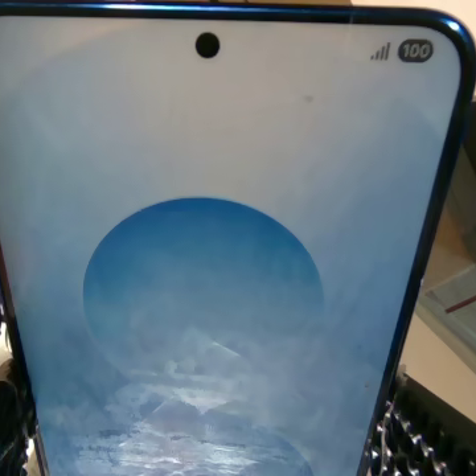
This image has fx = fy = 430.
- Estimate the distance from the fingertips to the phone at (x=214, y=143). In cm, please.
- 5.6 centimeters
